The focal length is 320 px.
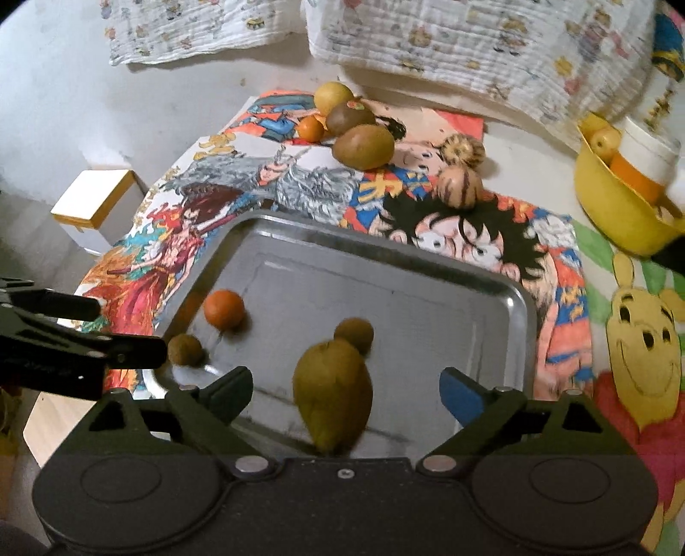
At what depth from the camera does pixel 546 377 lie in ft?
0.719

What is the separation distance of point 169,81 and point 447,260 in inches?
26.60

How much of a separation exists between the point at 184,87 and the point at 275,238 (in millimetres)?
509

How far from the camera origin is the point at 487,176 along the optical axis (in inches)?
14.34

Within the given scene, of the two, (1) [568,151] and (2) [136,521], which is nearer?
(2) [136,521]

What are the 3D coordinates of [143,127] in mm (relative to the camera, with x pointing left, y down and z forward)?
(536, -444, 635)

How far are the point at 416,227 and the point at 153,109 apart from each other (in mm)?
712

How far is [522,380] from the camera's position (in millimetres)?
217

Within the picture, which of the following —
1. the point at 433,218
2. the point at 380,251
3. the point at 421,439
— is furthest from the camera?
the point at 433,218

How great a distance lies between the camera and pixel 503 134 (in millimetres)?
405

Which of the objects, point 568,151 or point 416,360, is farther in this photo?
point 568,151

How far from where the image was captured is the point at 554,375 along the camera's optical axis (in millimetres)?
217

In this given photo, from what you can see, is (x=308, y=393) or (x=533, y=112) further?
(x=533, y=112)

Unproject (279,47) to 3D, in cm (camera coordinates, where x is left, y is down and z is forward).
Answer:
(10.9, -40.5, 39.9)

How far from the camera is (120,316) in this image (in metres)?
0.267

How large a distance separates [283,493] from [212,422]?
32 mm

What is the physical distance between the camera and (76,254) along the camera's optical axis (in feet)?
3.132

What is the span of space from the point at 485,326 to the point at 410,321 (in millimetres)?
67

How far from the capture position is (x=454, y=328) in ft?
0.842

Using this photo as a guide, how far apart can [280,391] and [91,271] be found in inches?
10.51

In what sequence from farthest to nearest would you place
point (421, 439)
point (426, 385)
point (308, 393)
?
point (426, 385) > point (421, 439) > point (308, 393)

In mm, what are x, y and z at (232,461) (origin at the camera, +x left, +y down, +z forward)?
(23, 33, 55)

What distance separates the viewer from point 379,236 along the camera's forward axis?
0.292 m
